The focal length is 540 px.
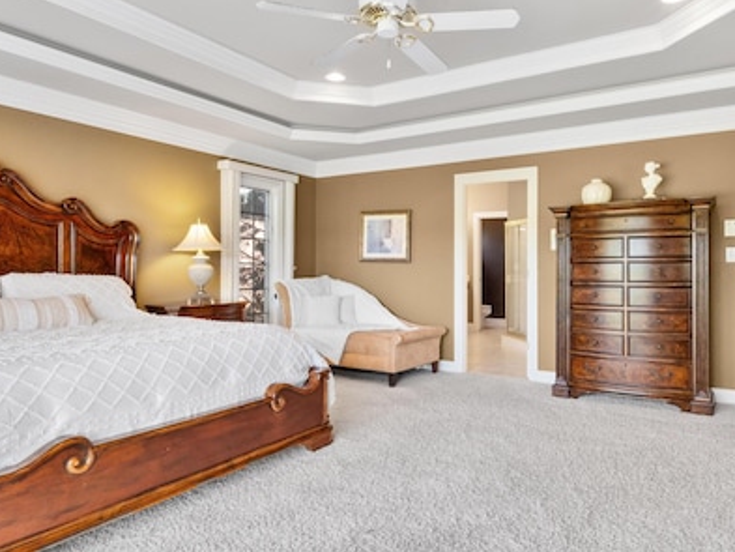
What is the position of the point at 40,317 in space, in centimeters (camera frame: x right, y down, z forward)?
(-186, 23, 326)

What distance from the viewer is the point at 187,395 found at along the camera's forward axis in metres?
2.55

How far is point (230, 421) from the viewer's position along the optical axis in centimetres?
276

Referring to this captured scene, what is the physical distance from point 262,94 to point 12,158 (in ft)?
5.94

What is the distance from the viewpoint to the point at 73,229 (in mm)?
4224

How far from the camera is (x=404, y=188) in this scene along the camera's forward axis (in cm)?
592

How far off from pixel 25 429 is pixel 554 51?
3.64 meters

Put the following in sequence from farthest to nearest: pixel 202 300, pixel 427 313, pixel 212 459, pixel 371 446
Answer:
pixel 427 313 → pixel 202 300 → pixel 371 446 → pixel 212 459

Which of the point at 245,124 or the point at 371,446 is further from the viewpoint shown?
the point at 245,124

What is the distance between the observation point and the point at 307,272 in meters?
6.55

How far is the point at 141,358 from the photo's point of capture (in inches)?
95.3

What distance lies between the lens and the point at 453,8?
3.12 m

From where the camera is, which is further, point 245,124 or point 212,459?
point 245,124

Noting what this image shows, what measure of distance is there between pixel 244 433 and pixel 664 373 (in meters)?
3.16

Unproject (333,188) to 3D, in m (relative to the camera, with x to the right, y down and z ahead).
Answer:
(-0.38, -1.04, 6.45)

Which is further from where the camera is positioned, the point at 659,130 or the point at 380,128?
the point at 380,128

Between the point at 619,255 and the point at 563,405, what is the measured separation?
1.28m

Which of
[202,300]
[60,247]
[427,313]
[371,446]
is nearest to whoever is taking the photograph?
[371,446]

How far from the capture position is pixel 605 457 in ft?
9.86

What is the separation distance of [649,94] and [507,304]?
5302 mm

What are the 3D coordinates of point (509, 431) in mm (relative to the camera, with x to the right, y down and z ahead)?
(955, 1031, 3552)

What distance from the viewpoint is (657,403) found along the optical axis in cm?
424

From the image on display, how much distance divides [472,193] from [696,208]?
5291 millimetres
